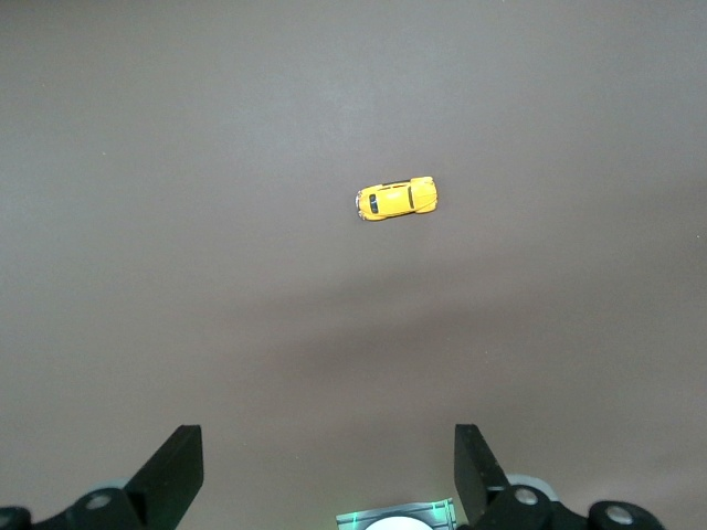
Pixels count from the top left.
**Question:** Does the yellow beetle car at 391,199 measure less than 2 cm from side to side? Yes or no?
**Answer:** no

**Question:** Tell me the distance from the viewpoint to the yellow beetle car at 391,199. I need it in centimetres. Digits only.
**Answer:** 57.3

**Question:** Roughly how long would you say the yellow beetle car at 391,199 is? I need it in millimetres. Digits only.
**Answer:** 111

